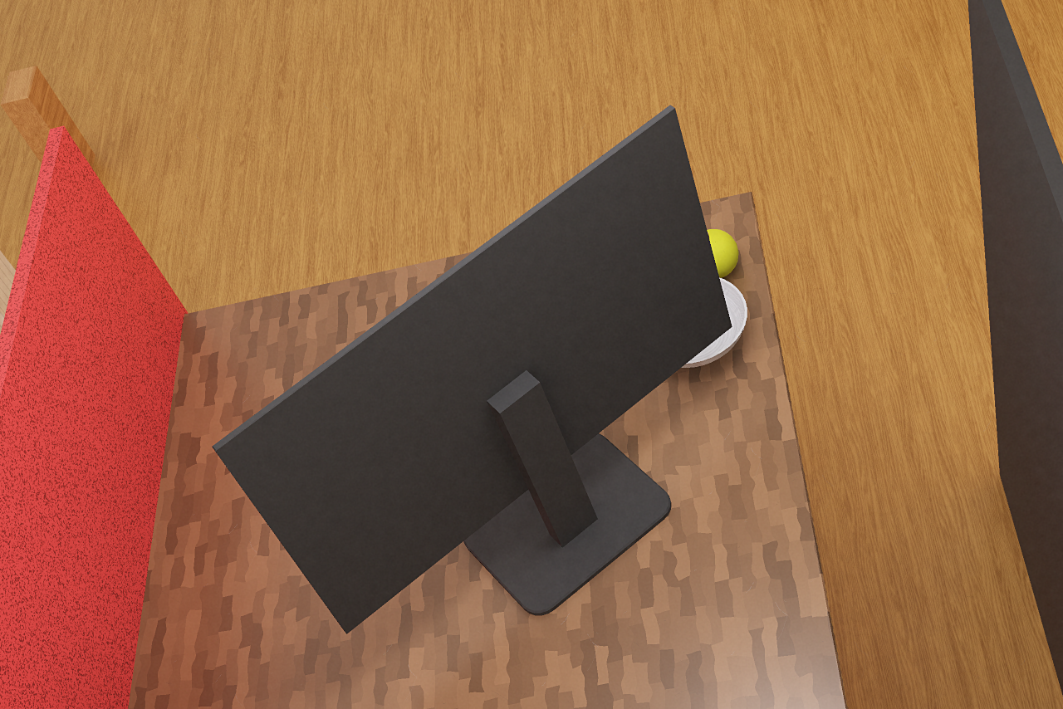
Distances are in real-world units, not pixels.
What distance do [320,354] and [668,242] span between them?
0.651m

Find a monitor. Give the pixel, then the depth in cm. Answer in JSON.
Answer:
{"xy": [498, 398], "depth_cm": 166.8}

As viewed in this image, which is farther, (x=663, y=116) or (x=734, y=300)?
(x=734, y=300)

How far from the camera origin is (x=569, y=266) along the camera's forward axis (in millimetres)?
1637

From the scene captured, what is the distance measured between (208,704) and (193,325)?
24.77 inches

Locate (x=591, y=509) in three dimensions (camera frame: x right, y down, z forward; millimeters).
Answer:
(71, 183, 1848)

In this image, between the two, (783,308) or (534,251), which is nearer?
(534,251)

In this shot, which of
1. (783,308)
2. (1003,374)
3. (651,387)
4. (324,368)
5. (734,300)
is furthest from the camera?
(783,308)

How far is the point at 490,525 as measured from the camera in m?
1.902

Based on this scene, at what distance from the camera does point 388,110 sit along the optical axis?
3.778m

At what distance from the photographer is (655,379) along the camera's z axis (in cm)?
183.4

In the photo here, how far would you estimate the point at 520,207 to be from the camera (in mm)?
3444

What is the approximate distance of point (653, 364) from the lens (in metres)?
1.815

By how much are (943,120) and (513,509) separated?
1.759 meters

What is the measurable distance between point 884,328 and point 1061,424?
43.84 inches

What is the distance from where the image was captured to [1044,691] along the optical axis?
2447 millimetres

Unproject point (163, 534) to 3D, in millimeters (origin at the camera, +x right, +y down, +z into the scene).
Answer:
(-481, 235, 2044)

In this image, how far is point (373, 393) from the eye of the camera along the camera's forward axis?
1.562 metres
